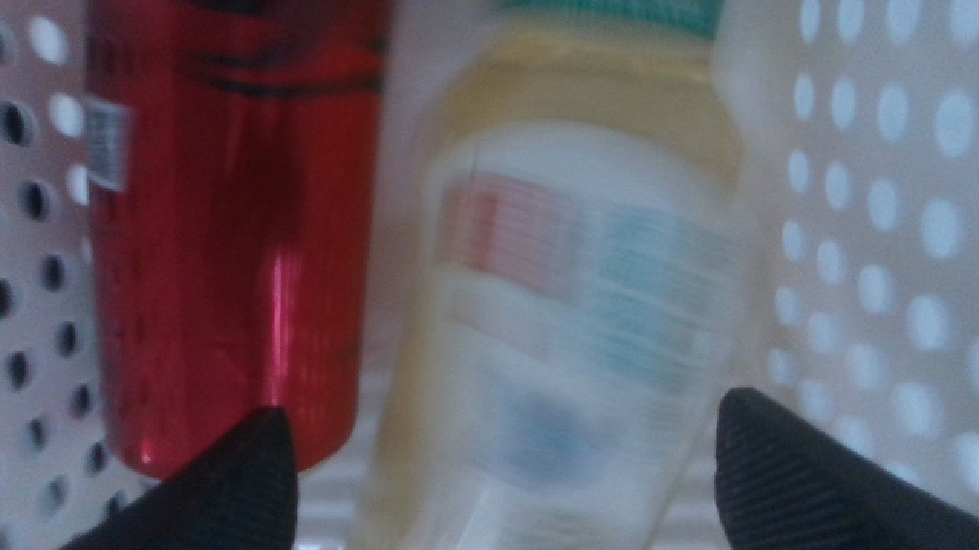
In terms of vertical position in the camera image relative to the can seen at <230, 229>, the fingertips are further down.
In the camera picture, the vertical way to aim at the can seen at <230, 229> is up.
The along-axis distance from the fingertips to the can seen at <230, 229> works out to 5.2 centimeters.
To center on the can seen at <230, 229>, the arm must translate left.
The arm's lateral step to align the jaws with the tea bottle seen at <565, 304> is 1.6 centimeters right.
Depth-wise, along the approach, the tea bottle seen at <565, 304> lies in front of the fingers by 6.6 centimeters.
